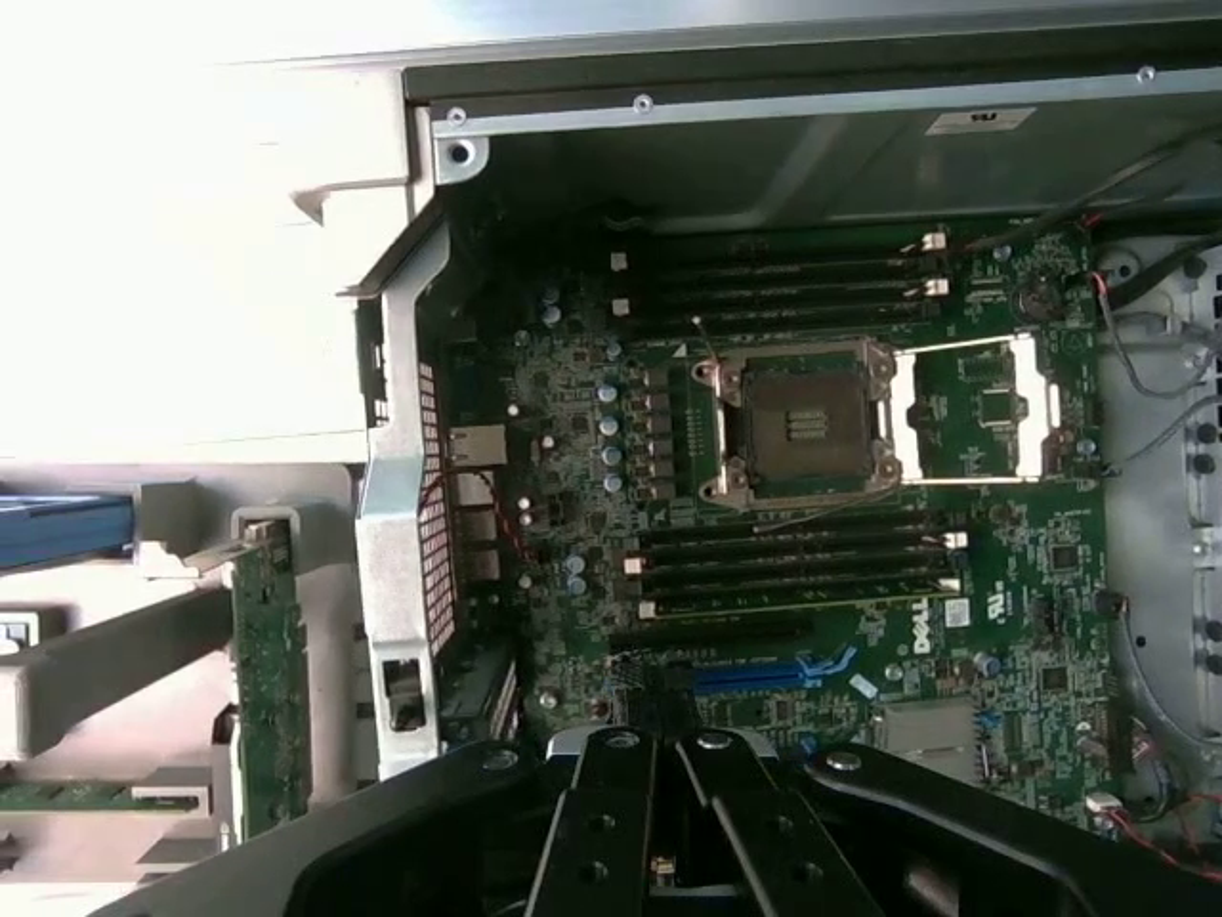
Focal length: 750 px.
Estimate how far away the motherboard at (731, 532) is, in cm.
35.3
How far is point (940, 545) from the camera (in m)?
0.347
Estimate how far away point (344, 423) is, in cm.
36.9
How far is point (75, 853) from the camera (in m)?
0.367
